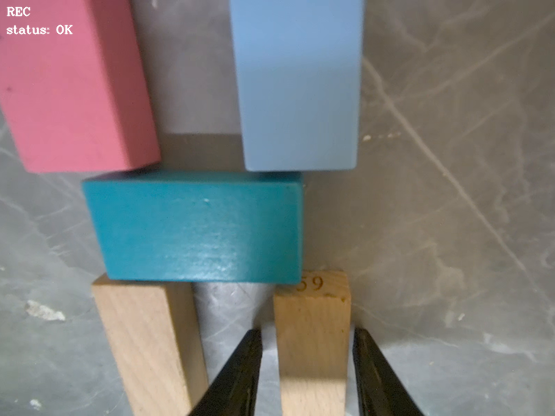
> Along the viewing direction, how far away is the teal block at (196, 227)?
Around 70 mm
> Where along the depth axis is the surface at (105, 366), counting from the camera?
Around 114 mm
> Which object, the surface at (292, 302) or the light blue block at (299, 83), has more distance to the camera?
The surface at (292, 302)
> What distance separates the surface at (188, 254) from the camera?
Around 73 mm
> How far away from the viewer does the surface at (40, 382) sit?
Around 122 mm
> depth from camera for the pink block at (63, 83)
Around 61 mm
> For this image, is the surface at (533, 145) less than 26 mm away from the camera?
No
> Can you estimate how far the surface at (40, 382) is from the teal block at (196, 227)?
Around 124 mm
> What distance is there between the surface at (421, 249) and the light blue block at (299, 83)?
Around 66 mm
